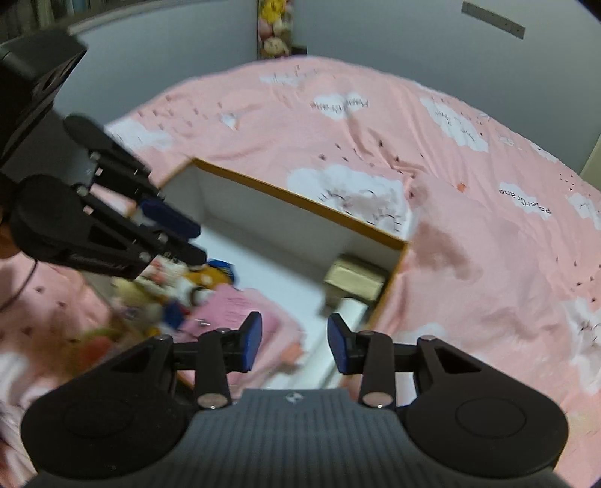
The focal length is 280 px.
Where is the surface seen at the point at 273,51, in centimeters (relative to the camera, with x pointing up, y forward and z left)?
(151.8, 174.3, 17.1)

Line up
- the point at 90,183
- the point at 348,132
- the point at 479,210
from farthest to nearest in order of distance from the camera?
the point at 348,132 → the point at 479,210 → the point at 90,183

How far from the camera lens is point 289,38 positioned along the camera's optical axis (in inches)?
67.26

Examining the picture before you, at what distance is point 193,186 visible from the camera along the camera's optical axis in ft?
1.221

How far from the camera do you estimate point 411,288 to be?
314mm

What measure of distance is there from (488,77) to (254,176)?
1.774 m

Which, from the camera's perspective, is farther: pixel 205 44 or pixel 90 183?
pixel 205 44

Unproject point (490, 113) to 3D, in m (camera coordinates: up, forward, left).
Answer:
(0.908, 1.357, -1.268)

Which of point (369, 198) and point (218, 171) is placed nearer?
point (218, 171)

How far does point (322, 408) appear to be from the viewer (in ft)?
0.174

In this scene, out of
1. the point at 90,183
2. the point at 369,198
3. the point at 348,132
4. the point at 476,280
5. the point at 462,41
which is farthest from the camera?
the point at 462,41

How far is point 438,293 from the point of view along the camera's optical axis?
27.6 centimetres

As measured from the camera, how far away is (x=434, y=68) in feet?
4.569

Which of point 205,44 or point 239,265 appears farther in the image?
point 205,44

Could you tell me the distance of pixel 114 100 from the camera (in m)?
1.129

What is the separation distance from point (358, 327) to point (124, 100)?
1639mm

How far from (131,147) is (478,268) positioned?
2.227 feet

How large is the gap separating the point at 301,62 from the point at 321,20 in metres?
1.030

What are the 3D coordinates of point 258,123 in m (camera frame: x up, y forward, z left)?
(0.291, 0.588, 0.083)

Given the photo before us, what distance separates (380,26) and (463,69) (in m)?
0.611

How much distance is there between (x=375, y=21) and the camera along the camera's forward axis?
1.358 meters

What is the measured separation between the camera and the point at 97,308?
31.4cm

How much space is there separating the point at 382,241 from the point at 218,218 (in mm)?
255
